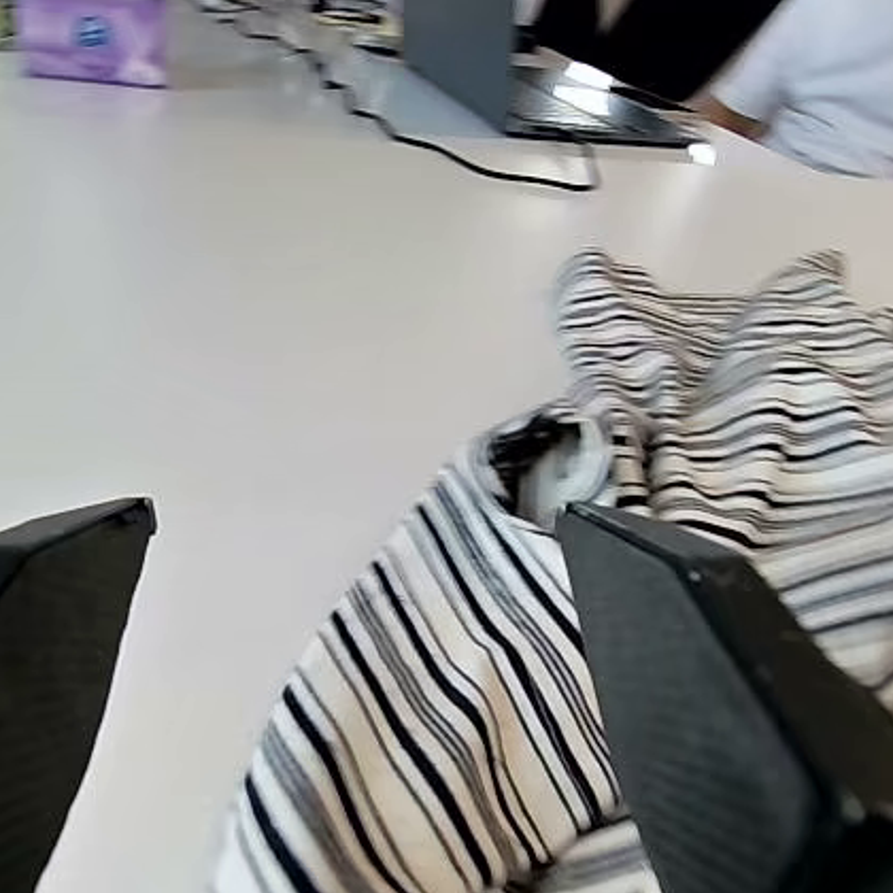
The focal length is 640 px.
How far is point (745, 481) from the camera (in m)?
0.242
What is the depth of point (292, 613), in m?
0.190
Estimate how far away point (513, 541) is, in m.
0.204
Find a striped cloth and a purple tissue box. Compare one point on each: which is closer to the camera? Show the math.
Striped cloth: pixel (428, 815), depth: about 15.0 cm
Purple tissue box: pixel (79, 30), depth: about 54.1 cm
Compare the depths: 15.0 < 54.1
Closer: striped cloth
